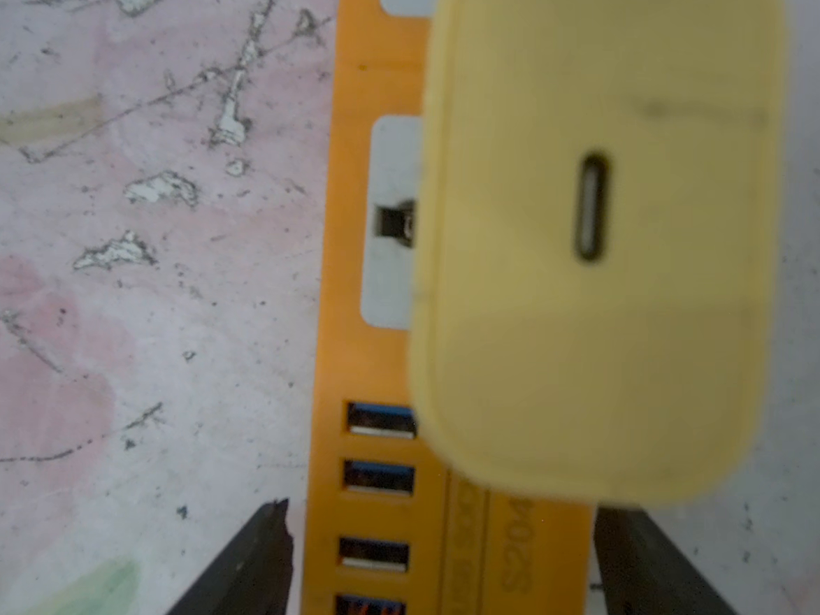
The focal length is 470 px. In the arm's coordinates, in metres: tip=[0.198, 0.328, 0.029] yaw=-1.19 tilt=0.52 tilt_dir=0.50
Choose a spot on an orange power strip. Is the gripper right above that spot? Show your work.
Orange power strip: at (444, 568)
Going straight down, the gripper lands at: (442, 527)
Offset right in the picture ≈ 0.002 m
Offset up in the picture ≈ 0.001 m
Picture right, in the arm's axes = (cos(yaw), sin(yaw)) = (cos(-1.19), sin(-1.19)) = (0.372, -0.928)
Picture up, in the arm's axes = (-sin(yaw), cos(yaw)) = (0.928, 0.372)
Move = offset right × picture right + offset up × picture up = 0.002 × (0.372, -0.928) + 0.001 × (0.928, 0.372) = (0.002, -0.001) m
New position = tip + move = (0.198, 0.328) + (0.002, -0.001) = (0.200, 0.327) m
Distance to move = √(0.002² + (-0.001)²) = 0.002 m
Lined up (within 0.02 m)? 0.002 < 0.02, so yes
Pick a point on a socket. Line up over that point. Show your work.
Socket: at (398, 131)
Going straight down, the gripper lands at: (442, 527)
Offset right in the picture ≈ -0.006 m
Offset up in the picture ≈ 0.069 m
Picture right, in the arm's axes = (cos(yaw), sin(yaw)) = (cos(-1.19), sin(-1.19)) = (0.372, -0.928)
Picture up, in the arm's axes = (-sin(yaw), cos(yaw)) = (0.928, 0.372)
Move = offset right × picture right + offset up × picture up = -0.006 × (0.372, -0.928) + 0.069 × (0.928, 0.372) = (0.062, 0.031) m
New position = tip + move = (0.198, 0.328) + (0.062, 0.031) = (0.260, 0.359) m
Distance to move = √(0.062² + 0.031²) = 0.069 m
Lined up before the move (within 0.02 m)? 0.069 ≥ 0.02, so no
